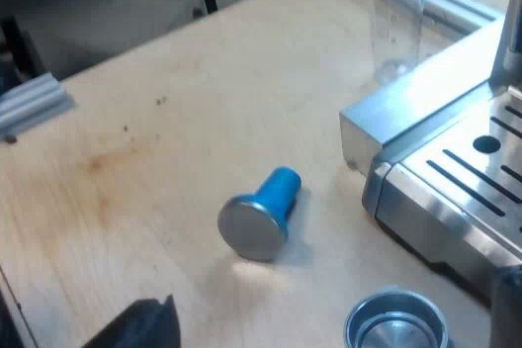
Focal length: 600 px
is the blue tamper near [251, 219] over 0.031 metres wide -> Yes.
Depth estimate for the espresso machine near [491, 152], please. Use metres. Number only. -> 0.409
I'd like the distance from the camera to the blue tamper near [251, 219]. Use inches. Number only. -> 16.2
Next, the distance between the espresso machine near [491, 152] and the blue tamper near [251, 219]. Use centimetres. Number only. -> 16.9
